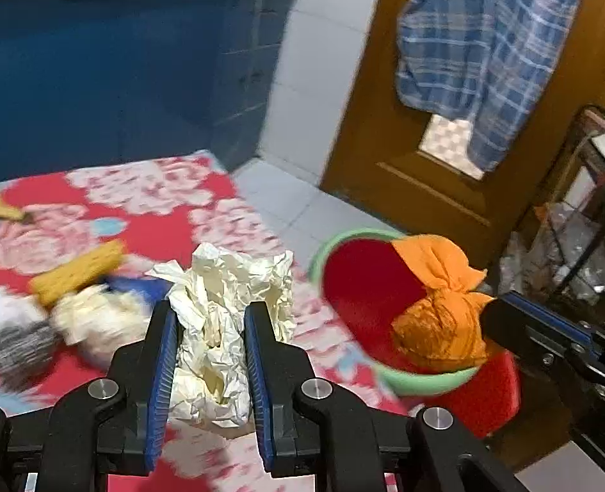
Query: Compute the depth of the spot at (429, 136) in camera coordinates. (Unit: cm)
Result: 131.2 cm
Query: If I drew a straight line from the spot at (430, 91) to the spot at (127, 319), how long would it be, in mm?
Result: 1218 mm
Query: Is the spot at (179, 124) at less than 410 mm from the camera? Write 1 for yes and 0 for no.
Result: 0
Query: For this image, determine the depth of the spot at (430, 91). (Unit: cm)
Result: 118.8 cm
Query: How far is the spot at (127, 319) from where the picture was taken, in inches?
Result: 10.0 in
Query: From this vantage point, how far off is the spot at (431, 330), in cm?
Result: 15.7 cm
